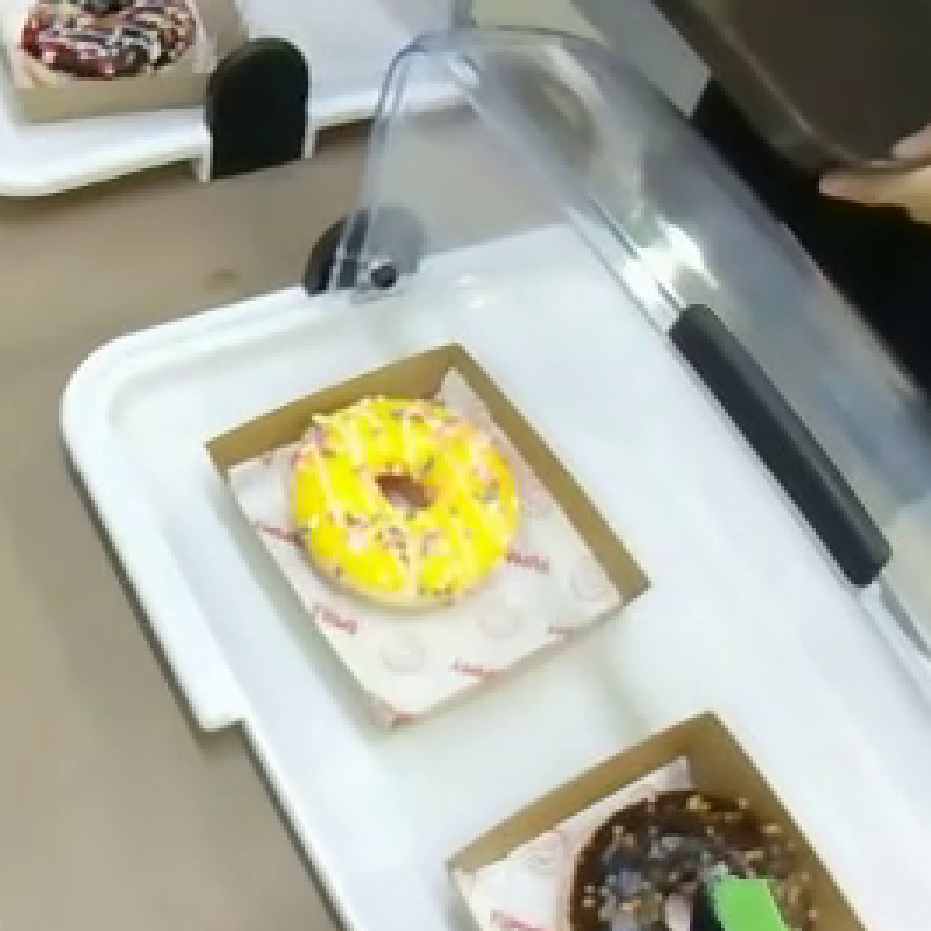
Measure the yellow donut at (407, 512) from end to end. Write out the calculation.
True size ≈ 9.1 cm
Endpoints: (295, 504), (516, 504)
Apparent size = 516 − 295 = 221 px
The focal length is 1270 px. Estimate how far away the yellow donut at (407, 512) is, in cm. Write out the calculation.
Depth = focal length × true size / apparent size = 1270 × 9.1 / 221 = 52.3 cm
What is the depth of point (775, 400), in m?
0.333
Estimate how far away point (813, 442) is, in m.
0.329
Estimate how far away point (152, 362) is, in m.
0.535
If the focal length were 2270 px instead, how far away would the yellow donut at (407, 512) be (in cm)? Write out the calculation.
Depth = focal length × true size / apparent size = 2270 × 9.1 / 221 = 93.5 cm
